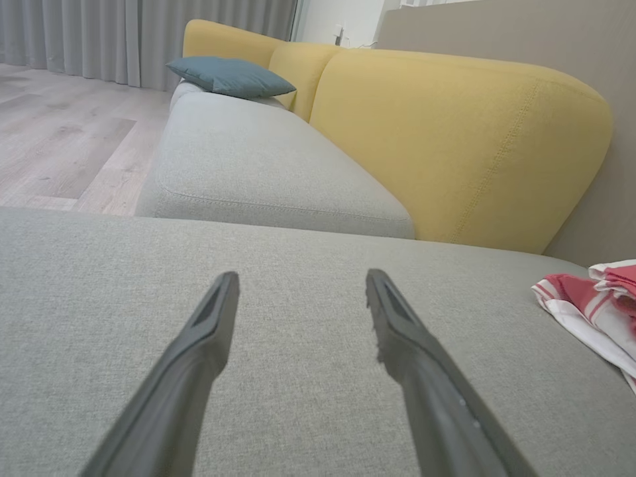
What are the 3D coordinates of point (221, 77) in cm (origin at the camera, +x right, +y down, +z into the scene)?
(-43.8, -73.1, 147.0)

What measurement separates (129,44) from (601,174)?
3.645 metres

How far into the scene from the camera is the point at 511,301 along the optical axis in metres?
0.383

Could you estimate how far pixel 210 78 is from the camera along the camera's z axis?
145.7 cm

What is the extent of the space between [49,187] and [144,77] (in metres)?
2.617

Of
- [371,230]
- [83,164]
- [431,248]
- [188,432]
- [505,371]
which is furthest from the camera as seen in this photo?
[83,164]

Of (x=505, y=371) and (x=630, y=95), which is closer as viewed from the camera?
(x=505, y=371)

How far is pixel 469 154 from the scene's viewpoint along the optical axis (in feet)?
2.189

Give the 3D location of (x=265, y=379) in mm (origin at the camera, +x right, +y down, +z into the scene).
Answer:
(-34, 93, 207)

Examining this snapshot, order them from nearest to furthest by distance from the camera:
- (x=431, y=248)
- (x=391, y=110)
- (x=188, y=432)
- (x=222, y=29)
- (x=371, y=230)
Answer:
(x=188, y=432)
(x=431, y=248)
(x=371, y=230)
(x=391, y=110)
(x=222, y=29)

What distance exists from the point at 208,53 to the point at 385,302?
9.541 feet

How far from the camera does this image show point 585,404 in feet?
0.870

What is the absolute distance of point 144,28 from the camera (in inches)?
116.00

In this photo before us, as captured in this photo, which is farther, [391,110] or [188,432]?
[391,110]

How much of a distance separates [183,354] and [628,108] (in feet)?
3.196

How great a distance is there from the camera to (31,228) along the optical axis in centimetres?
29.8

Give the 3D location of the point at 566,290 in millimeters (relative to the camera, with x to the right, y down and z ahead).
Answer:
(283, 59, 374)

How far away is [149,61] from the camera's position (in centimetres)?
307.7

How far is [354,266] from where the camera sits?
0.366 metres

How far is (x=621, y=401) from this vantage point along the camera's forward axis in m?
0.281

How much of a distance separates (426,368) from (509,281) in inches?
17.15

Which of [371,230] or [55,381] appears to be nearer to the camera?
[55,381]

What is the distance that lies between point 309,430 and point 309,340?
71 millimetres
